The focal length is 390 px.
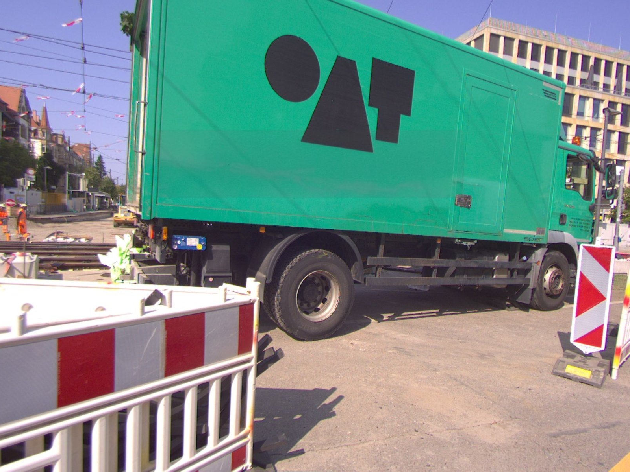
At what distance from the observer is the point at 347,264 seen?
15.5 ft

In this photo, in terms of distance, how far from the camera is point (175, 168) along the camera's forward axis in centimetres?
361

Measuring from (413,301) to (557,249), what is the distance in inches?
87.3

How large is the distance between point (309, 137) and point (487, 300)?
4371mm

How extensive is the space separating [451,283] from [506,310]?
2.36 meters

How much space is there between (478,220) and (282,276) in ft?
10.5

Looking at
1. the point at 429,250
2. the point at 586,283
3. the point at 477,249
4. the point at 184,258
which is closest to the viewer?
the point at 184,258

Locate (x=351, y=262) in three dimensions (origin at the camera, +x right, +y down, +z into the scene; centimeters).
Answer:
(46, 32, 495)

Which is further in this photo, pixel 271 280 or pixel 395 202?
pixel 395 202

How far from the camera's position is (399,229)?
237 inches

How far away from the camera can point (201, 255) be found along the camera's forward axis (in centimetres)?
394

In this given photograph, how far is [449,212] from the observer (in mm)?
5387

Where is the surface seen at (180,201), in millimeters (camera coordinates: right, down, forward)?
(-1294, -316, 3657)

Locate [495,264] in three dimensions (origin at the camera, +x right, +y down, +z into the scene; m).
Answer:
(2.45, 0.38, 5.39)

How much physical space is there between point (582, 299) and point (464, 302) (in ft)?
6.97

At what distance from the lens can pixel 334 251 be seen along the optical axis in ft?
15.2

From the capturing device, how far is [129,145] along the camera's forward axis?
18.3 ft

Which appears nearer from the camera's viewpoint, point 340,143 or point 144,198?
point 144,198

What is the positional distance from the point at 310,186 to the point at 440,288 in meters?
4.10

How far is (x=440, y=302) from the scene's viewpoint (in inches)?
245

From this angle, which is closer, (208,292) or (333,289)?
(333,289)

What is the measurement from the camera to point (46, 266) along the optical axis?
7.24 metres

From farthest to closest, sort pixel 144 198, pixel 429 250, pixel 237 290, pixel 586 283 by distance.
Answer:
pixel 237 290 → pixel 429 250 → pixel 586 283 → pixel 144 198
